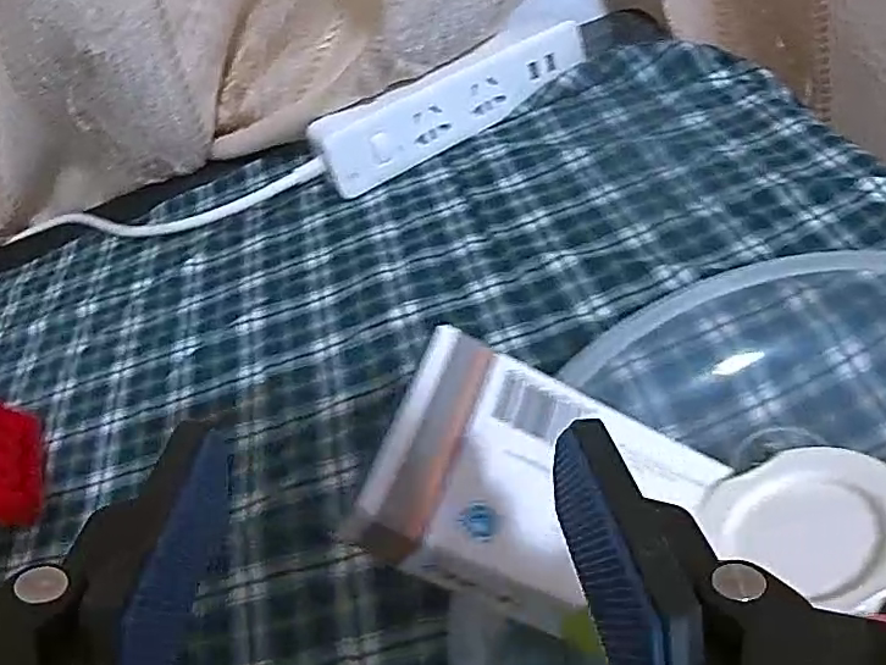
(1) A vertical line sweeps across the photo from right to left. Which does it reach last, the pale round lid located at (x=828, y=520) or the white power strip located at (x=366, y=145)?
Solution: The white power strip
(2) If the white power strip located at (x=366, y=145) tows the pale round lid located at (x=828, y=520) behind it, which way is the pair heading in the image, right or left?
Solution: Left
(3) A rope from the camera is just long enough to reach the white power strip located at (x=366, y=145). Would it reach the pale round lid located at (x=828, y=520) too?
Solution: Yes
